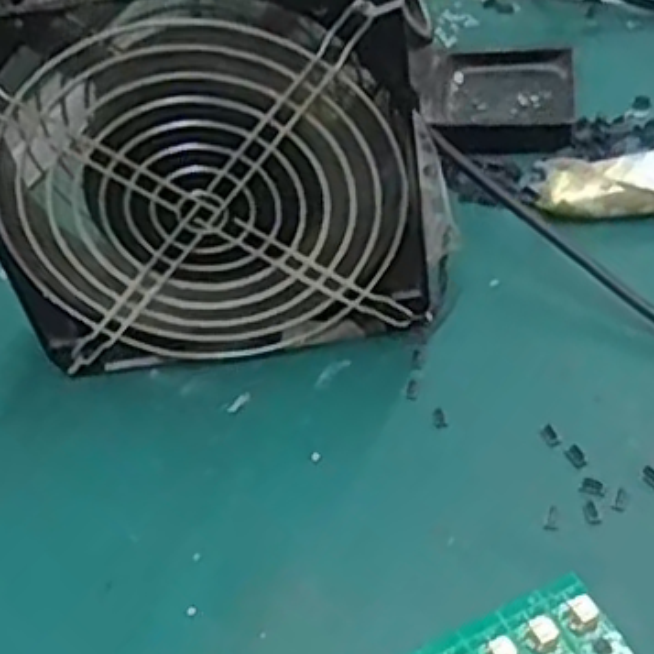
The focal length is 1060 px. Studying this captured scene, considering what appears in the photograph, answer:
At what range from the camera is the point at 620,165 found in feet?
1.469

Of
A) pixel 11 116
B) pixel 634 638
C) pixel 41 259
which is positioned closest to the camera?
pixel 634 638

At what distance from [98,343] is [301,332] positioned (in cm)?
7.9

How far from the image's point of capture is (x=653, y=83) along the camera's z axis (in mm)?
510

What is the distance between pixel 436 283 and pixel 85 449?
148 mm

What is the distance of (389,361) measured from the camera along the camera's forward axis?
409 millimetres

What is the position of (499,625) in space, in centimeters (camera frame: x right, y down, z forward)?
(5.3, 9.2, 31.9)

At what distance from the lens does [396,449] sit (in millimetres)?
381

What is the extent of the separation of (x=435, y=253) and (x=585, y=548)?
0.131 meters

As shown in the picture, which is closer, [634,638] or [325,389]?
[634,638]

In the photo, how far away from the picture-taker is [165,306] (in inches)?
15.81

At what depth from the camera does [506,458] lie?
14.64 inches

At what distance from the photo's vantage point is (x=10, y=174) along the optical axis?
0.366m

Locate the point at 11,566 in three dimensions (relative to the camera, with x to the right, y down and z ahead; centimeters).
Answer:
(-10.8, 8.2, 36.5)

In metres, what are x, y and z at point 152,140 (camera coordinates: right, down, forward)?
(-0.056, -0.060, 0.355)

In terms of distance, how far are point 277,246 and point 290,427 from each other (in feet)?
0.220

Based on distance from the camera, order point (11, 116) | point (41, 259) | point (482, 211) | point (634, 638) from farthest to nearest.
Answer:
point (482, 211) → point (41, 259) → point (11, 116) → point (634, 638)

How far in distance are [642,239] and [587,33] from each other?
6.43 inches

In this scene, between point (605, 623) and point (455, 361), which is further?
point (455, 361)

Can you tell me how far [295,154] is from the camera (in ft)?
1.182

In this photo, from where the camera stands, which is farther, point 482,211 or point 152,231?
point 482,211

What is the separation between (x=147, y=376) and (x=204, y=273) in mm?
58

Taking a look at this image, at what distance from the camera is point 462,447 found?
37.7 centimetres
